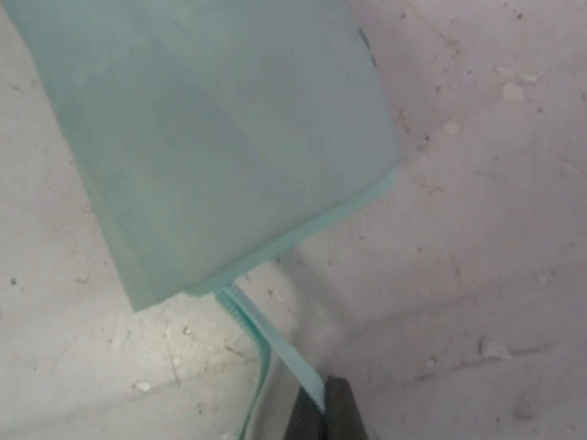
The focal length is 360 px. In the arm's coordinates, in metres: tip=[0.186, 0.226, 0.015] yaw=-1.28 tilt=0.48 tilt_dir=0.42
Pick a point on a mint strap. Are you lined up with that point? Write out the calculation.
Mint strap: pixel (292, 353)
Where the gripper would land: (325, 396)
Error right in the image ≈ -0.009 m
Error up in the image ≈ 0.012 m
Image right, in the arm's axes = (cos(yaw), sin(yaw)) = (cos(-1.28), sin(-1.28)) = (0.287, -0.958)
Image up, in the arm's axes = (-sin(yaw), cos(yaw)) = (0.958, 0.287)
Move = error right · image right + error up · image up = -0.009 · (0.287, -0.958) + 0.012 · (0.958, 0.287) = (0.009, 0.012) m
Target = tip + move = (0.186, 0.226) + (0.009, 0.012) = (0.195, 0.238) m
Length of the move = √(0.009² + 0.012²) = 0.015 m
Lined up (within 0.02 m)? 0.015 < 0.02, so yes
